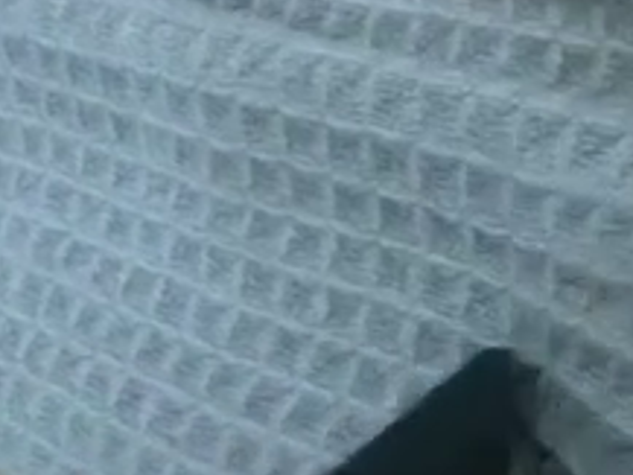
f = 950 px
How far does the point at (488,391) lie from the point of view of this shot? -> 0.091 m
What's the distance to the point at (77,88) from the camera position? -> 0.152 m
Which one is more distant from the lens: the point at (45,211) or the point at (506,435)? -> the point at (45,211)
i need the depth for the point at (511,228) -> 0.104 m
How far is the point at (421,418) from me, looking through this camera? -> 0.086 m
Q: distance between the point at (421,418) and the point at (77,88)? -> 0.088 m
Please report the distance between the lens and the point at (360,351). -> 0.120 m
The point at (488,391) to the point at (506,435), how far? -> 0.005 m
